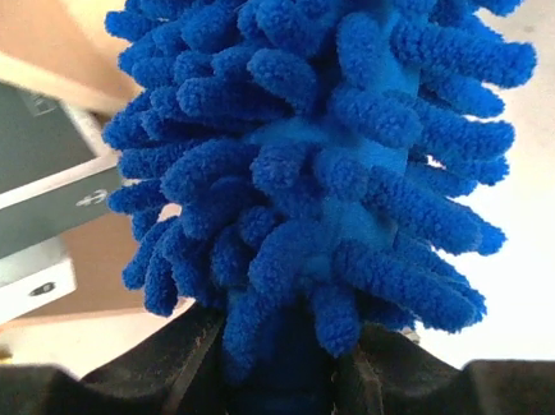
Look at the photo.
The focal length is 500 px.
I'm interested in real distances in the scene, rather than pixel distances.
point-to-point distance pixel (418, 98)–pixel (512, 222)	0.354 metres
pixel (10, 281) camera depth	0.242 metres
sensor-to-pixel (377, 397) distance	0.065 metres
camera-nearest of pixel (512, 222) and pixel (132, 370)	pixel (132, 370)
